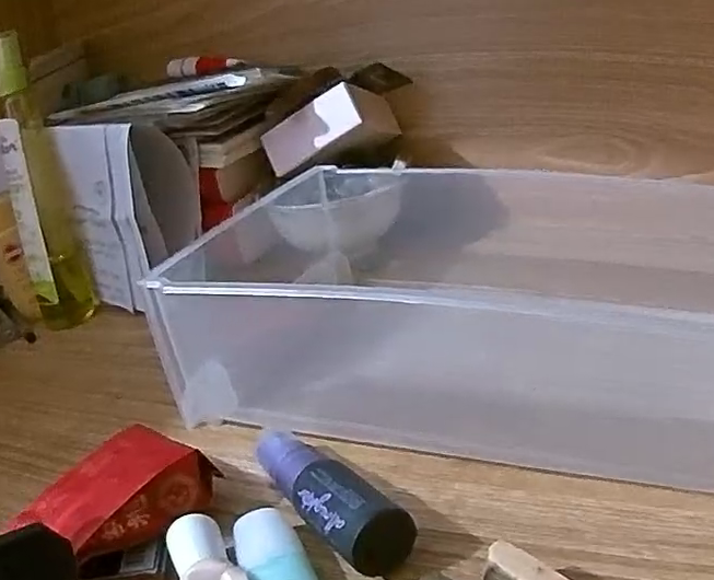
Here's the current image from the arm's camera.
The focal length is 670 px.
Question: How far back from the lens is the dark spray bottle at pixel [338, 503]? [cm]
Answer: 22.0 centimetres

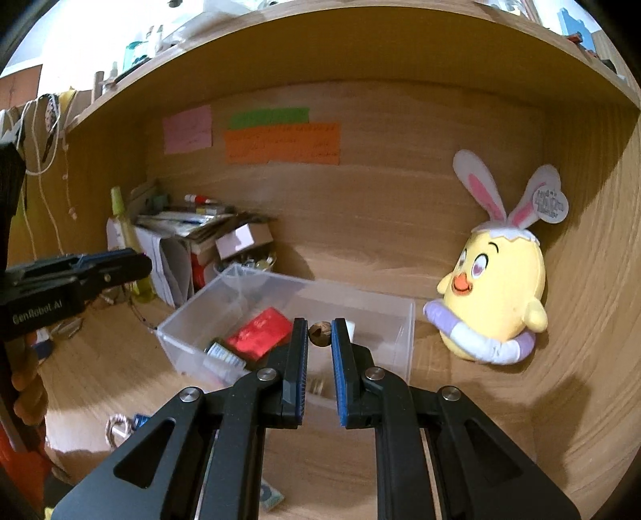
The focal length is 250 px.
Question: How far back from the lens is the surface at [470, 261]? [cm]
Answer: 25.6 centimetres

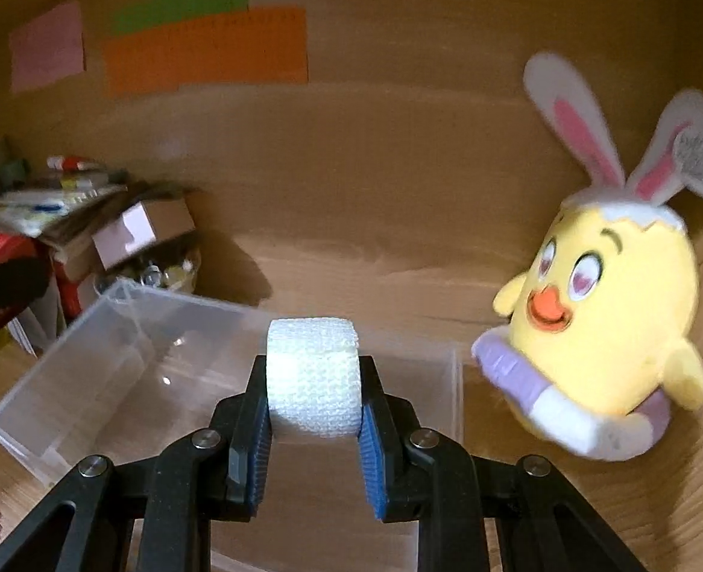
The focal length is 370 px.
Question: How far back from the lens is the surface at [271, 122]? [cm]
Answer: 28.4 centimetres

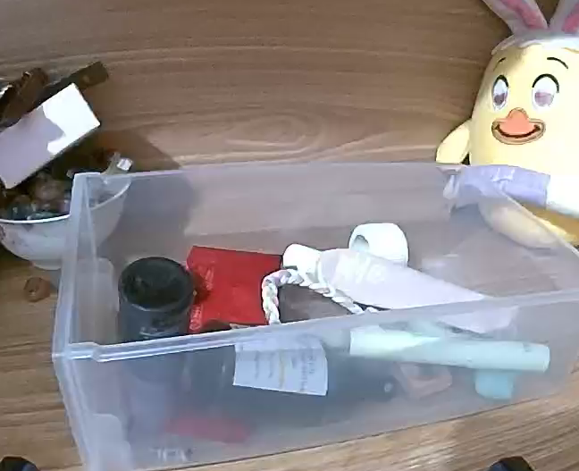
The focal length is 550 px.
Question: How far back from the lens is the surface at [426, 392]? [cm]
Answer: 23.9 centimetres

